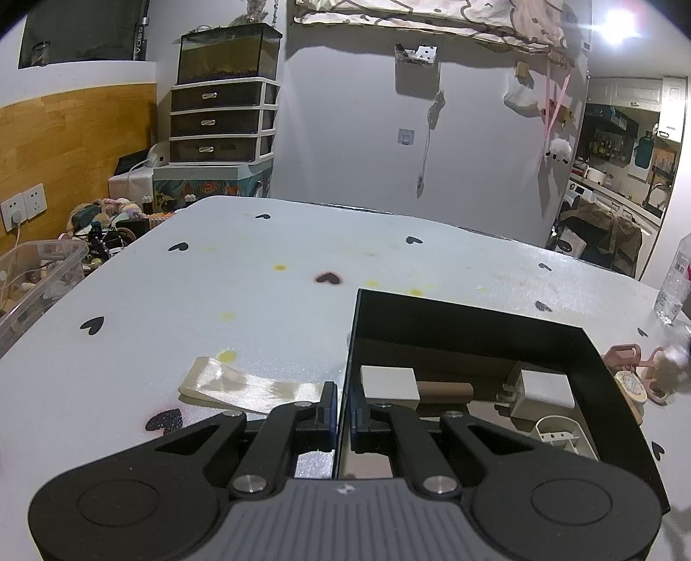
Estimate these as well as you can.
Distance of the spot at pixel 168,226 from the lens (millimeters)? 464 millimeters
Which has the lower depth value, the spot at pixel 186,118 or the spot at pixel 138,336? the spot at pixel 138,336
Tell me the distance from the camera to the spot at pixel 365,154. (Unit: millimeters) 1068 millimeters
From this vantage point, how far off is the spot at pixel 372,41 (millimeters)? 809 millimeters
